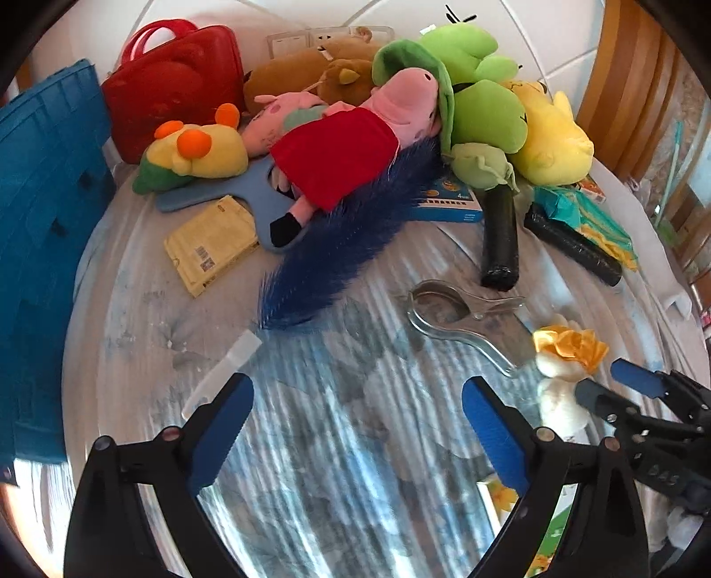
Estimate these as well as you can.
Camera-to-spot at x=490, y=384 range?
0.190 meters
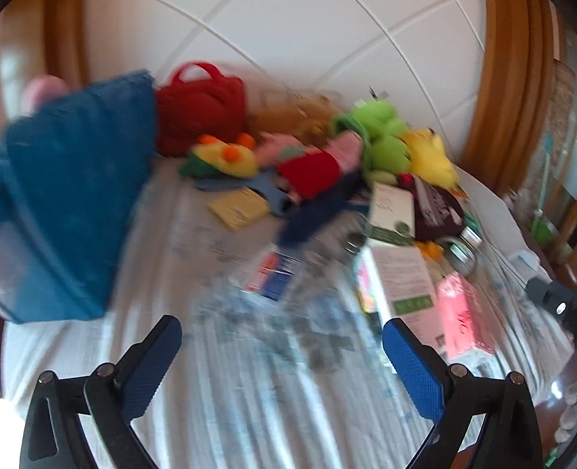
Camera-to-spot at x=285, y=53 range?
0.626 meters
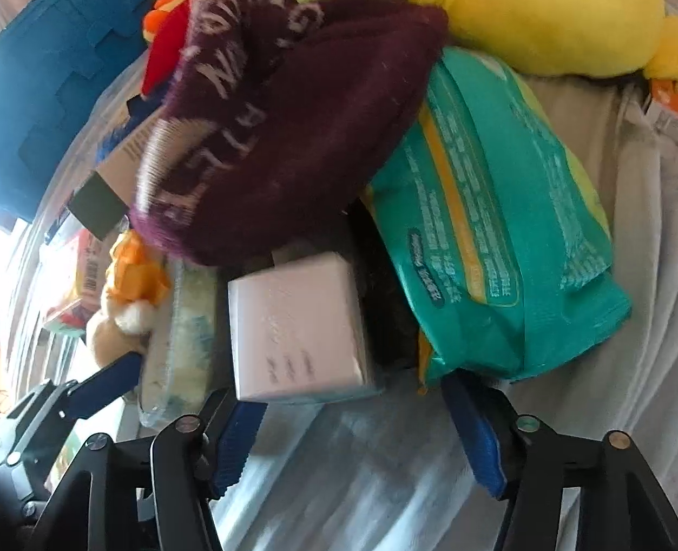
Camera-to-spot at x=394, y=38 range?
0.087 meters
